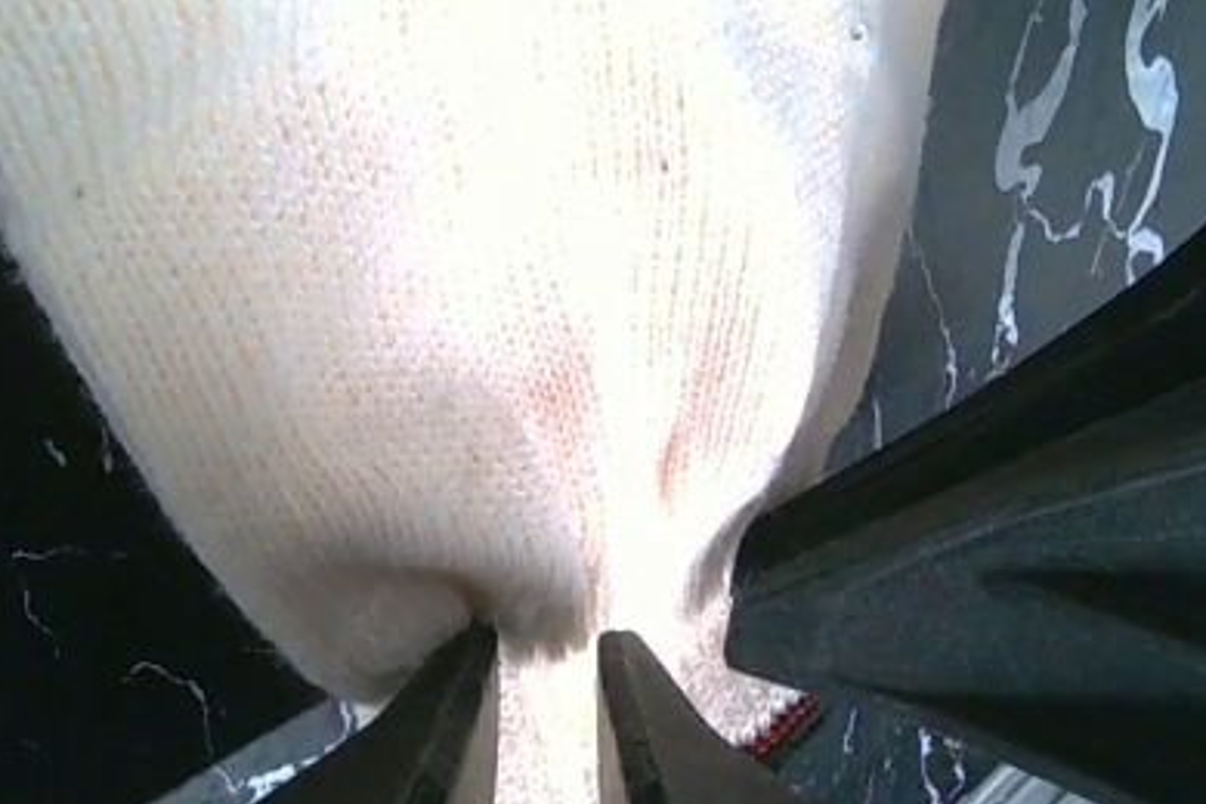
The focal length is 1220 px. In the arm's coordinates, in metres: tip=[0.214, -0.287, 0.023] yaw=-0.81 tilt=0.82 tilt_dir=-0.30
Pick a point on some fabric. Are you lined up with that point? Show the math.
Fabric: at (431, 112)
Spot straight below the gripper: (542, 654)
Gap right in the picture ~ -0.014 m
Gap up in the picture ~ 0.067 m
Picture right, in the arm's axes = (cos(yaw), sin(yaw)) = (cos(-0.81), sin(-0.81)) = (0.689, -0.724)
Picture up, in the arm's axes = (-sin(yaw), cos(yaw)) = (0.724, 0.689)
Move = gap right * picture right + gap up * picture up = -0.014 * (0.689, -0.724) + 0.067 * (0.724, 0.689) = (0.039, 0.056) m
Goal = tip + move = (0.214, -0.287) + (0.039, 0.056) = (0.253, -0.231) m
Length of the move = sqrt(0.039**2 + 0.056**2) = 0.068 m
Lined up (within 0.02 m)? 0.068 >= 0.02, so no
